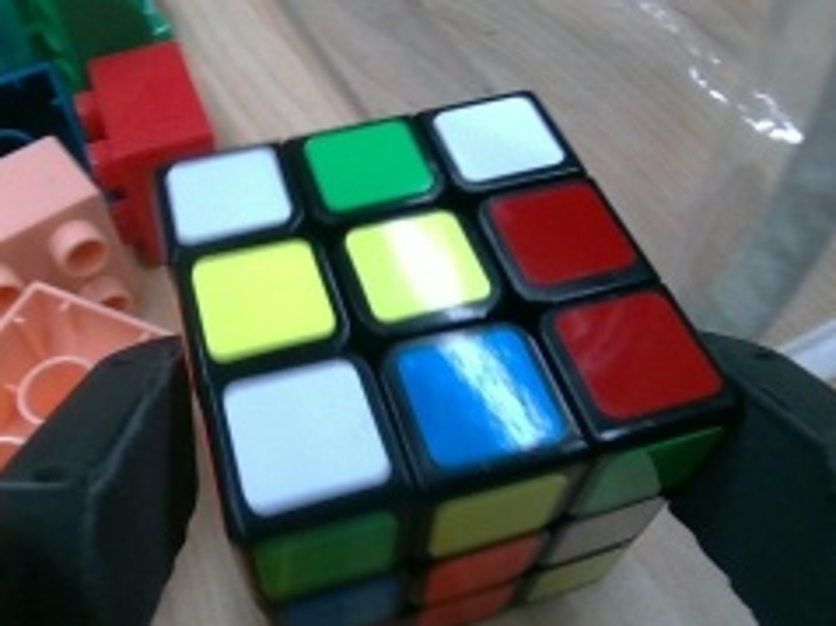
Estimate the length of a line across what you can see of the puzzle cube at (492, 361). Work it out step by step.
Real size ≈ 5.0 cm
Endpoints: (207, 425), (682, 320)
Size in the image = sqrt((682 - 207)^2 + (425 - 320)^2) = 486 px
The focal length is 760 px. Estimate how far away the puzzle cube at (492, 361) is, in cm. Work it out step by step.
Distance from the camera = focal length * real size / size in the image = 760 * 5.0 / 486 = 7.8 cm
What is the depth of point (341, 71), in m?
0.201
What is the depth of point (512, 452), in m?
0.070
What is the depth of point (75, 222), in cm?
13.4
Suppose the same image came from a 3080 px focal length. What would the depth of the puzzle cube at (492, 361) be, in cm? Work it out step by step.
Distance from the camera = focal length * real size / size in the image = 3080 * 5.0 / 486 = 31.7 cm
